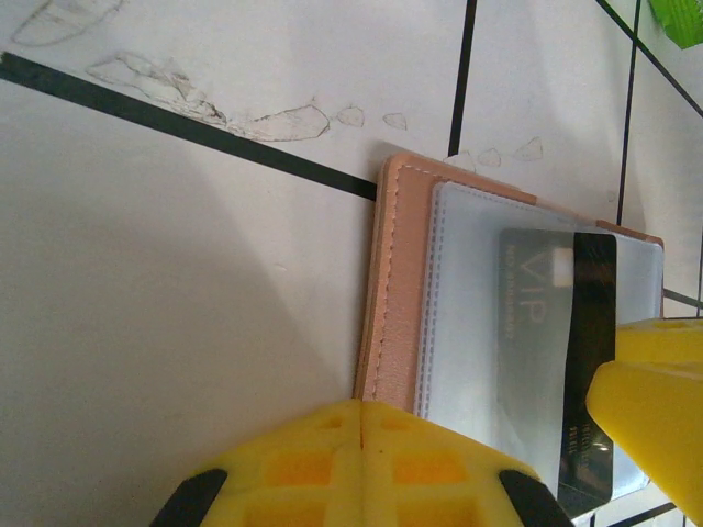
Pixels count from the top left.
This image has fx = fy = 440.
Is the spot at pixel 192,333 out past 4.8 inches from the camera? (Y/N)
N
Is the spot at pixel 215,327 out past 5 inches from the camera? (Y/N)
N
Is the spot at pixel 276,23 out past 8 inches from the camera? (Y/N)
N
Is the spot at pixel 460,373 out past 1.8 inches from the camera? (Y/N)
Y
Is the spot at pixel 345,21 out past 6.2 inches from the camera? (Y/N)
N
